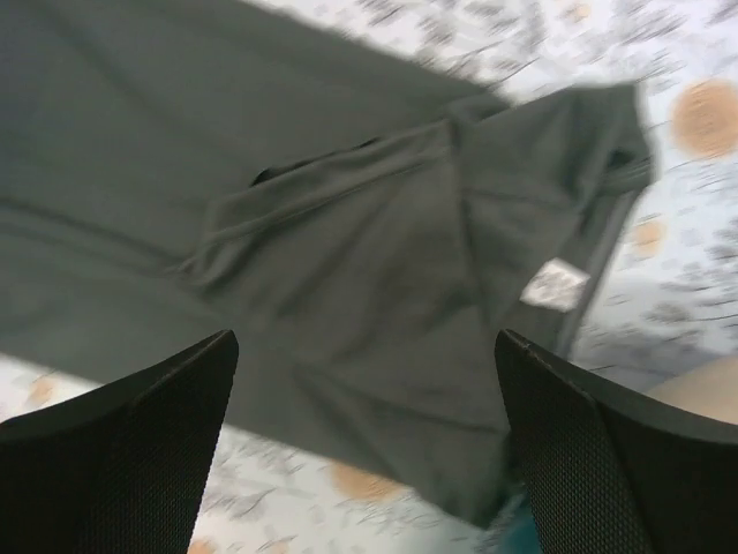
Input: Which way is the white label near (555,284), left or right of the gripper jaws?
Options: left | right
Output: right
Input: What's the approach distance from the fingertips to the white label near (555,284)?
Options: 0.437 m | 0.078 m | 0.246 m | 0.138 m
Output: 0.078 m
